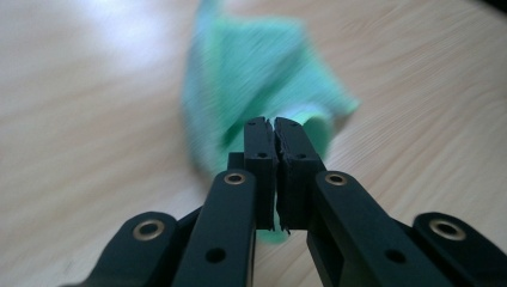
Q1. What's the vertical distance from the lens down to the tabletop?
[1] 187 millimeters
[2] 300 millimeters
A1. 1

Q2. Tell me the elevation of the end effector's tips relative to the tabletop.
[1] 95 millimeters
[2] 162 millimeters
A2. 1

